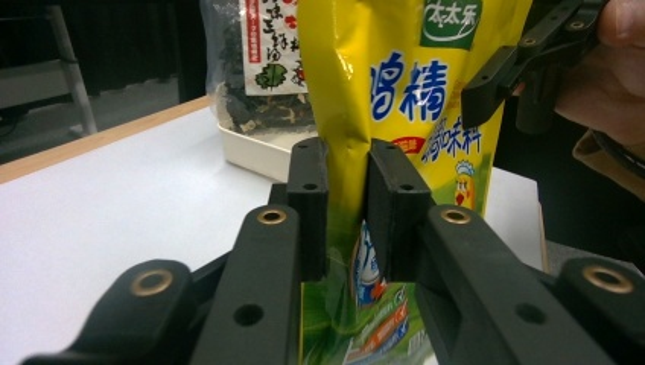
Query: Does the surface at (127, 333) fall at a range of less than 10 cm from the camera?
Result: Yep
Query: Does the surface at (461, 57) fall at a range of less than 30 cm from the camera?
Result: Yep
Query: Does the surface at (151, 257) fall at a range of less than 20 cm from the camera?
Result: Nope
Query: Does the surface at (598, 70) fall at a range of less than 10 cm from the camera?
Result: Nope
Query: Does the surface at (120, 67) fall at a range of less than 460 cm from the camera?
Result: Yep
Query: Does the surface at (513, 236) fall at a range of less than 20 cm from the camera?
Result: Nope
